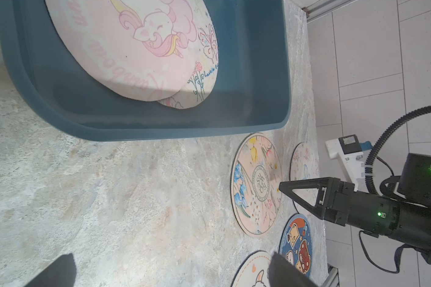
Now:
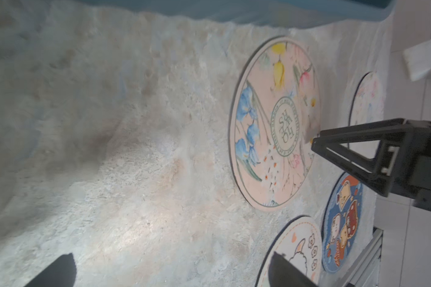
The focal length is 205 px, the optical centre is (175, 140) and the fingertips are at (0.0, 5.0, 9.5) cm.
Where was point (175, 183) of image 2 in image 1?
[167, 223]
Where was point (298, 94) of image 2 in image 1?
[266, 162]
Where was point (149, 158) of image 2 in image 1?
[151, 206]
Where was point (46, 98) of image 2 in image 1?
[102, 174]
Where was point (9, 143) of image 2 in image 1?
[83, 199]
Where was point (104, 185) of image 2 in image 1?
[126, 223]
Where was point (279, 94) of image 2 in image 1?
[255, 164]
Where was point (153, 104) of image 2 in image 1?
[155, 174]
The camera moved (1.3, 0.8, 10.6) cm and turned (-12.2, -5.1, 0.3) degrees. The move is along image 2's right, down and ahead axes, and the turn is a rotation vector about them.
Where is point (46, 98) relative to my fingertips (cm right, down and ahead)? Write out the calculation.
Same point in image 1: (102, 174)
Lens distortion: small
With the camera's turn undone = (102, 174) rotated by (12.2, 5.1, -0.3) degrees = (123, 130)
Disparity in x = 123 − 46 = 77 px
Pixels from centre = 123 − 175 = -52 px
Depth = (focal length × move right − pixels from centre × move ahead) ÷ disparity = (205 × 1.3 − (-52) × 10.6) ÷ 77 = (266.5 − (-551.2)) ÷ 77 = 817.7 ÷ 77 = 10.6 cm
Right of the camera = (x − centre x) × depth ÷ focal length = (46 − 175) × 10.6 ÷ 205 = -6.7 cm
Down from the camera = (y − centre y) × depth ÷ focal length = (98 − 140) × 10.6 ÷ 205 = -2.2 cm
Offset = (right, down, depth) − fingertips = (-6.7, -2.2, 10.6) − (0.0, 5.0, 9.5) = (-6.7, -7.2, 1.1) cm
Is that point where the fingertips would close? no
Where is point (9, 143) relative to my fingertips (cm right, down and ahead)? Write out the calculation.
Same point in image 1: (83, 199)
Lens distortion: small
With the camera's turn undone = (83, 199) rotated by (12.2, 5.1, -0.3) degrees = (107, 153)
Disparity in x = 107 − 9 = 98 px
Pixels from centre = 107 − 175 = -68 px
Depth = (focal length × move right − pixels from centre × move ahead) ÷ disparity = (205 × 1.3 − (-68) × 10.6) ÷ 98 = (266.5 − (-720.8)) ÷ 98 = 987.3 ÷ 98 = 10.1 cm
Right of the camera = (x − centre x) × depth ÷ focal length = (9 − 175) × 10.1 ÷ 205 = -8.2 cm
Down from the camera = (y − centre y) × depth ÷ focal length = (143 − 140) × 10.1 ÷ 205 = 0.1 cm
Offset = (right, down, depth) − fingertips = (-8.2, 0.1, 10.1) − (0.0, 5.0, 9.5) = (-8.2, -4.9, 0.6) cm
Is that point where the fingertips would close? no
